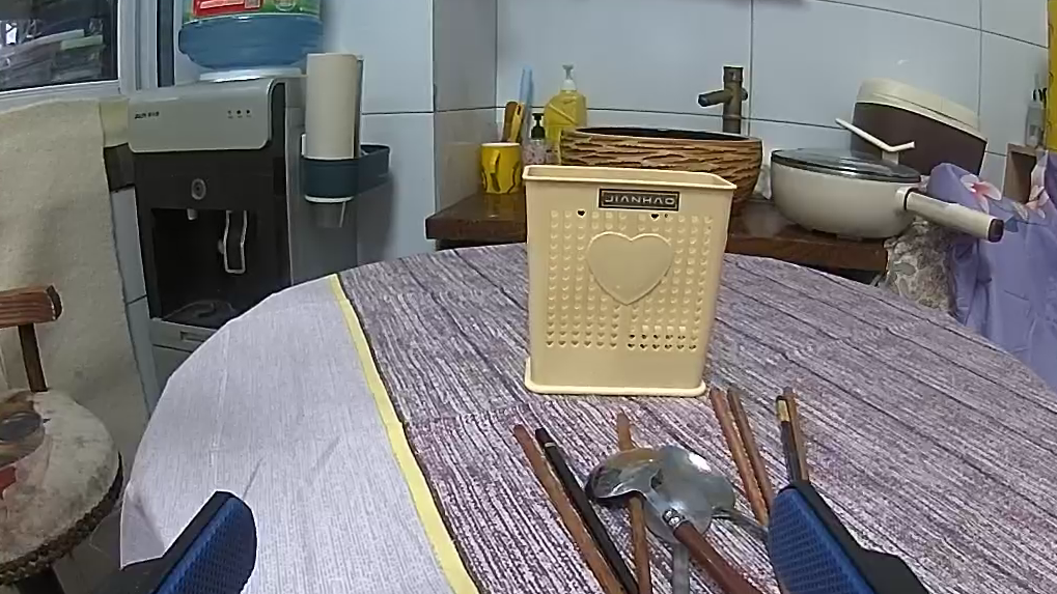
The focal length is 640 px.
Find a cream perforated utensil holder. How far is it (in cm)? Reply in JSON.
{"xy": [620, 247], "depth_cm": 41.5}
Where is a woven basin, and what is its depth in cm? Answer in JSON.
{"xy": [649, 148], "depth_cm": 99.9}
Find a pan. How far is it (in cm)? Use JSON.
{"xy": [851, 195], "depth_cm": 90.5}
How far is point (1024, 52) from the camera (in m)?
1.080
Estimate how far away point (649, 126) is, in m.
1.393
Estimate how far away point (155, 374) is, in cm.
107.3
